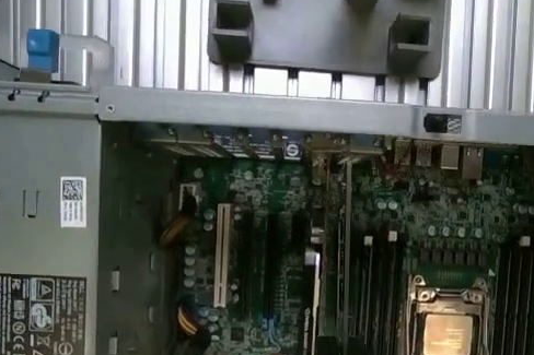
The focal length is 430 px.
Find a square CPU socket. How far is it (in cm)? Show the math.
Position in the image: (448, 333)
Opposite edges: (424, 336), (473, 336)
Apparent size = 473 - 424 = 49 px
Actual size ≈ 4.4 cm
Depth = focal length * actual size / apparent size = 430 * 4.4 / 49 = 38.6 cm
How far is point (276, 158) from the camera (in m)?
0.355
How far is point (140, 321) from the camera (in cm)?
29.2
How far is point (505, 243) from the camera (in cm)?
37.8
